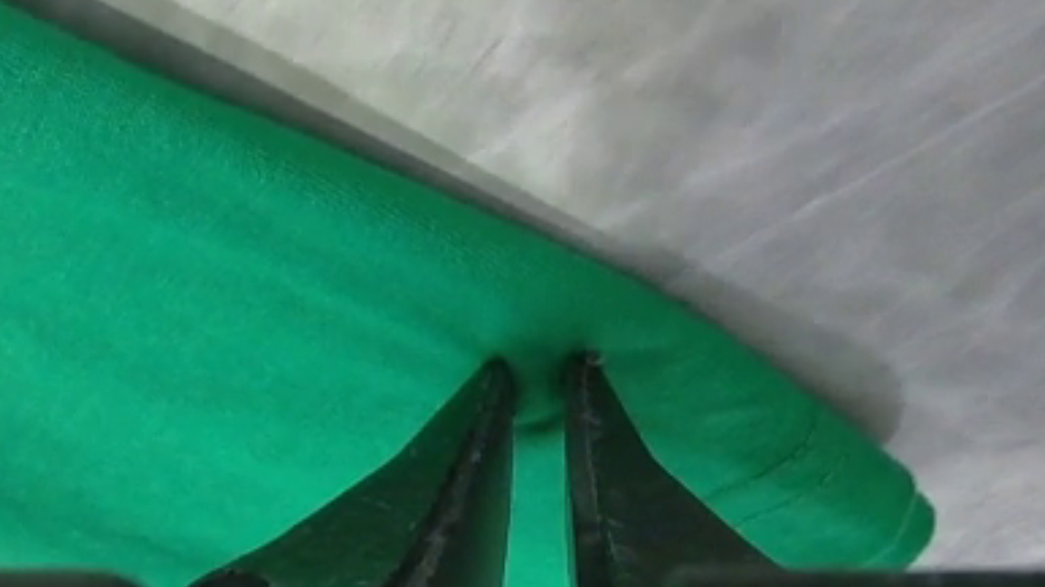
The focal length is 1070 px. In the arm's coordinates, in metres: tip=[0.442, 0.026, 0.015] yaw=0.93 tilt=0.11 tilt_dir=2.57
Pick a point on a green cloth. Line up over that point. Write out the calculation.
Green cloth: pixel (31, 305)
Spot straight below the gripper: (537, 385)
Offset right in the picture ≈ -0.067 m
Offset up in the picture ≈ 0.014 m
Picture right, in the arm's axes = (cos(yaw), sin(yaw)) = (cos(0.93), sin(0.93)) = (0.598, 0.802)
Picture up, in the arm's axes = (-sin(yaw), cos(yaw)) = (-0.802, 0.598)
Move = offset right × picture right + offset up × picture up = -0.067 × (0.598, 0.802) + 0.014 × (-0.802, 0.598) = (-0.051, -0.045) m
Goal = tip + move = (0.442, 0.026) + (-0.051, -0.045) = (0.391, -0.019) m
Distance to move = √((-0.051)² + (-0.045)²) = 0.068 m
Lined up already (within 0.02 m)? 0.068 ≥ 0.02, so no
